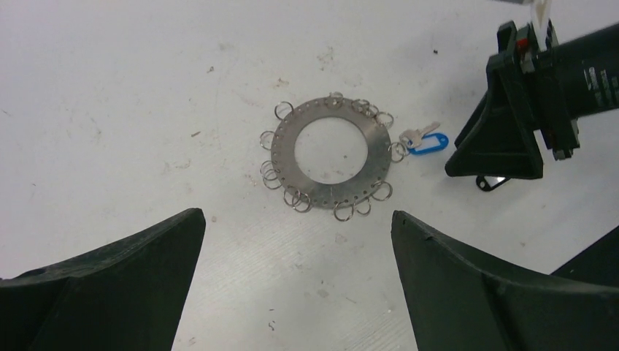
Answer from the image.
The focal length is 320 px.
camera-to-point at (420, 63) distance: 40 centimeters.
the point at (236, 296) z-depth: 33 centimeters.
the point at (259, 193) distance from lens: 36 centimeters.
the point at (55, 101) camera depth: 41 centimeters.
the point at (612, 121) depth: 37 centimeters.
